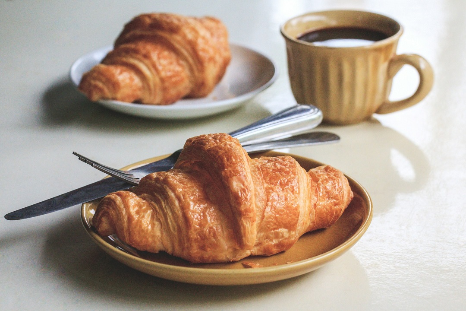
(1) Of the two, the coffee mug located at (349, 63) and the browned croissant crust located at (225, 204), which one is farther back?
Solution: coffee mug
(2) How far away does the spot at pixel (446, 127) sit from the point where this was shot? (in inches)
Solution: 25.0
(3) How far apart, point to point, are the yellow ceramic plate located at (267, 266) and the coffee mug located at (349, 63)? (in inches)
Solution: 8.5
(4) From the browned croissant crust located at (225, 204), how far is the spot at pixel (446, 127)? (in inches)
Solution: 10.7
